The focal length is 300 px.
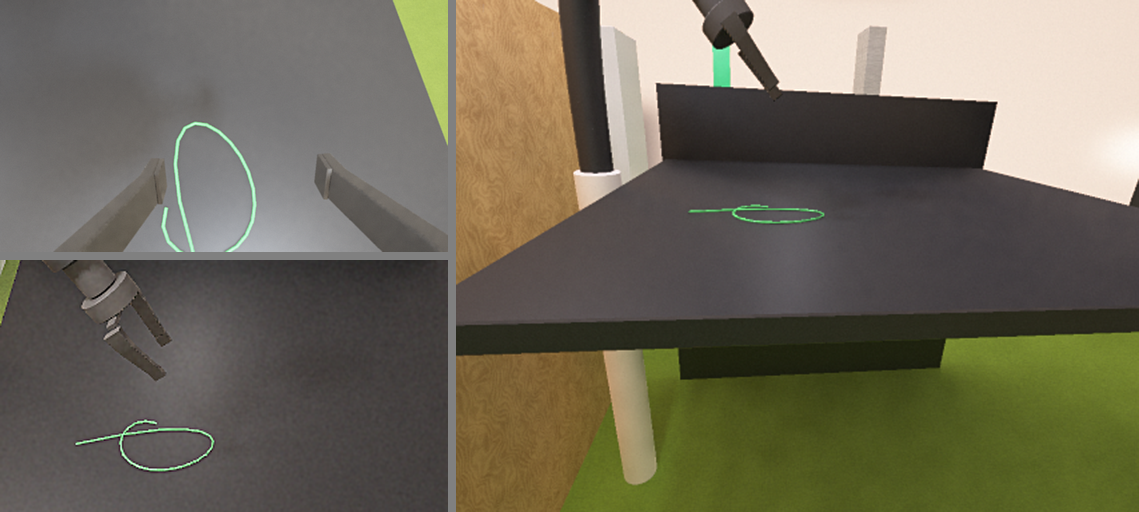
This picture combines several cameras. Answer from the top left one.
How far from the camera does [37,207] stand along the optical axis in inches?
11.79

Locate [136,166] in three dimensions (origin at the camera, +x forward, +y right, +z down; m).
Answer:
(0.324, -0.096, 0.044)

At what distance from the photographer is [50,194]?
11.98 inches

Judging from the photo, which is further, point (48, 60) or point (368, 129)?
point (368, 129)

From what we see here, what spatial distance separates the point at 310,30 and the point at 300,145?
16.4 centimetres

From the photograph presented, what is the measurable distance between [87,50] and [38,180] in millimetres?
157

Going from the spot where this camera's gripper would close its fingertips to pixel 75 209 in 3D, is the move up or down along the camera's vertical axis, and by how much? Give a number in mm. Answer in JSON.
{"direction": "down", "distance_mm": 62}

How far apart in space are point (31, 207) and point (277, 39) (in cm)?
34.4

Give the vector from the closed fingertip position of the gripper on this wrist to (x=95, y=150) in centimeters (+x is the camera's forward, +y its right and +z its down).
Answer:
(16.8, -14.9, 0.4)

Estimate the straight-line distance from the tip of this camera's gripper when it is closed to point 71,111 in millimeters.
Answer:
255

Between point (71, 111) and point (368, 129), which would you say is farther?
point (368, 129)

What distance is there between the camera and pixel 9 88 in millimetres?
330

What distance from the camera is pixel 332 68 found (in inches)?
15.48

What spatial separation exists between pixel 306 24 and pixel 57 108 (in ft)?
1.088

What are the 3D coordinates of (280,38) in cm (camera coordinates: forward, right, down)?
(39.5, 7.4, -11.6)

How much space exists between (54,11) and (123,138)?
0.186m

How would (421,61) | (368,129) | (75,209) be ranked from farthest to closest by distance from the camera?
1. (421,61)
2. (368,129)
3. (75,209)

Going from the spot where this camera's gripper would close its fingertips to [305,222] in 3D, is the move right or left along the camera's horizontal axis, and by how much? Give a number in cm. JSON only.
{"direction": "right", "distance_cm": 8.2}

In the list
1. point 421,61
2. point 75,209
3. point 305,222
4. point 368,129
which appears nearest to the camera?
point 75,209

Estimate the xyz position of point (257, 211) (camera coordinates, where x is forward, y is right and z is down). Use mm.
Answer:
(327, 37, 94)

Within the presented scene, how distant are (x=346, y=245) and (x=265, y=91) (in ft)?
0.653

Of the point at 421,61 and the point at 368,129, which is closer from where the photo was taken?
the point at 368,129

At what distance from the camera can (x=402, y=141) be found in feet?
1.231

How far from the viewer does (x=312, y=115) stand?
369mm

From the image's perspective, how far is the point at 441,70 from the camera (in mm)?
1482

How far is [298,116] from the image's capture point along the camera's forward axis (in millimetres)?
366

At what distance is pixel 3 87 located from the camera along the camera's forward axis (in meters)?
0.329
